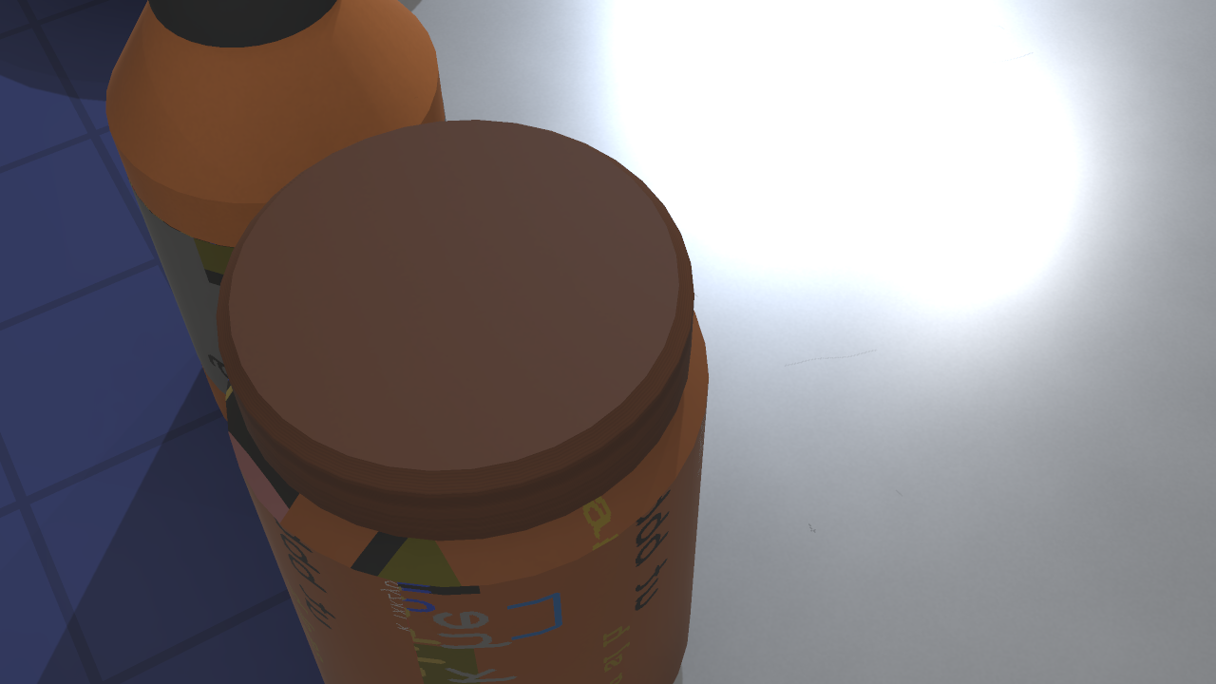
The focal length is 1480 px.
The Euclidean distance from the jar at pixel x=472, y=408 to the point at x=182, y=62 measures eighty-two millimetres.
As the crow flies, the point at x=850, y=627 to the point at x=1019, y=334 is seventy-eight millimetres.
Measured from the camera, the jar at pixel x=472, y=408 is one hundred seventy-seven millimetres away.
From the lens, the point at x=1019, y=334 is about three hundred six millimetres away.
The point at x=9, y=245 appears at a camera distance of three hundred twenty-three millimetres.
As the crow flies, the point at x=9, y=245 to the point at x=380, y=427 is one hundred eighty-two millimetres.
